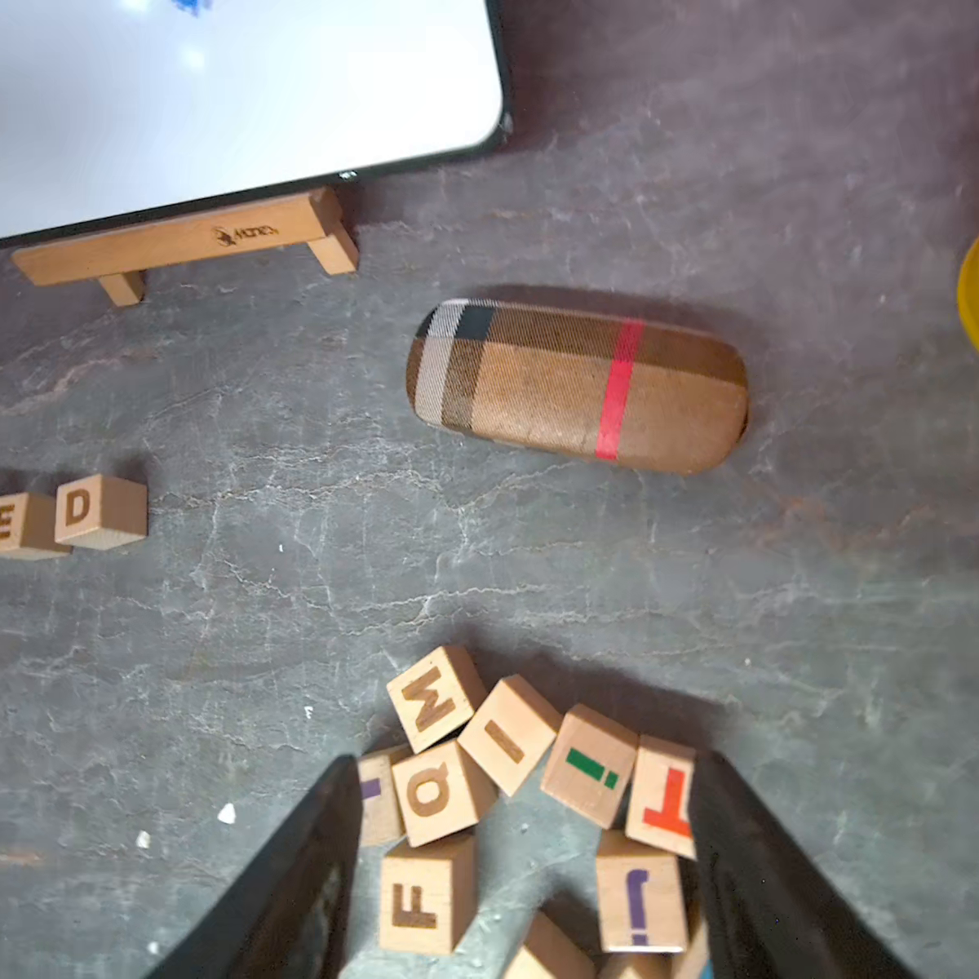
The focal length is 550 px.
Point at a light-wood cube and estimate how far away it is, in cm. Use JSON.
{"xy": [598, 746], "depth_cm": 21.2}
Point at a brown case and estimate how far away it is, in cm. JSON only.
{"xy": [631, 392], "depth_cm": 23.5}
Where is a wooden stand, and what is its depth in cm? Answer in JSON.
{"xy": [299, 219], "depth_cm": 28.0}
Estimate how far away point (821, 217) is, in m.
0.27
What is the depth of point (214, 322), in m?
0.35
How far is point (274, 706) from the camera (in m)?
0.28
